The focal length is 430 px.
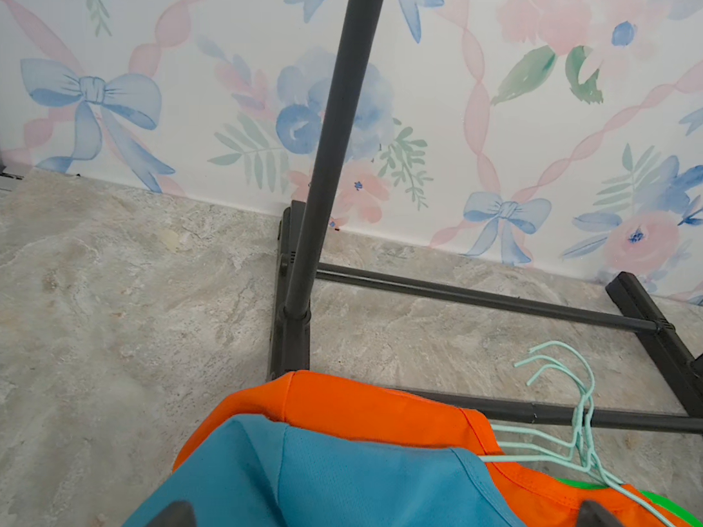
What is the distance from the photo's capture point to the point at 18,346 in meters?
0.388

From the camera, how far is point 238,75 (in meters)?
0.524

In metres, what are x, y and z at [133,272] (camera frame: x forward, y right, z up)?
(0.474, -0.226, -0.010)

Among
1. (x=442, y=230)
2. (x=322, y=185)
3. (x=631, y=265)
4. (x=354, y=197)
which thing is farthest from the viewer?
(x=631, y=265)

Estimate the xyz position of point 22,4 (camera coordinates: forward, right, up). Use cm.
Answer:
(47.2, -33.0, 24.6)

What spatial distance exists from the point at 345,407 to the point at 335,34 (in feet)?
1.328

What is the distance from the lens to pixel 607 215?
680 mm

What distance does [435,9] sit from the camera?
1.618 ft

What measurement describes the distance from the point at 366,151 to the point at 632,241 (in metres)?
0.496

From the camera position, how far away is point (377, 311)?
0.529 m

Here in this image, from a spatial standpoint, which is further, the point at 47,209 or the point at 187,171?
the point at 187,171

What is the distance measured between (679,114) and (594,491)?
53.4 cm

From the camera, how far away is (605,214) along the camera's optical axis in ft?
2.223

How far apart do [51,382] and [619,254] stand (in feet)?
2.666

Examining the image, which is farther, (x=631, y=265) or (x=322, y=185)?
(x=631, y=265)

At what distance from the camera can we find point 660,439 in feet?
1.648

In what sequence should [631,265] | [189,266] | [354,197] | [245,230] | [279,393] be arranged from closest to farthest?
[279,393] < [189,266] < [245,230] < [354,197] < [631,265]

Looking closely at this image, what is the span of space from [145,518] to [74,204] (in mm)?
405

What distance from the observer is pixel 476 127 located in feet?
1.899

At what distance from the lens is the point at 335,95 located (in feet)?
1.004

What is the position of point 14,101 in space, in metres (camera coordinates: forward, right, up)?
(0.528, -0.379, 0.172)

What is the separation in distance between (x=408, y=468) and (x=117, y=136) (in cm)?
51.3

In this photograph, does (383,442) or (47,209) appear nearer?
(383,442)
